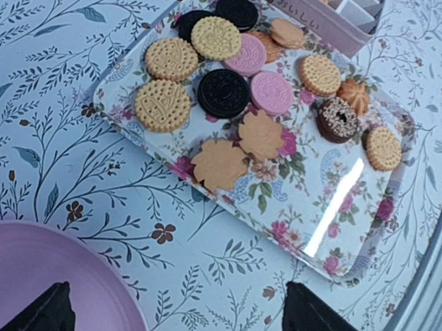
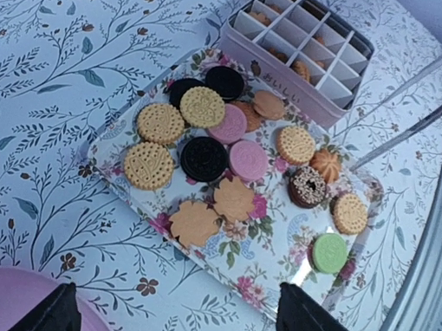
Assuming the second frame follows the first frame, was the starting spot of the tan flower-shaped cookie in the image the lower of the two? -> No
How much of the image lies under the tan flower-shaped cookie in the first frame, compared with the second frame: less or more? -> More
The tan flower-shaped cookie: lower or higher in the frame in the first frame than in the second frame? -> Higher
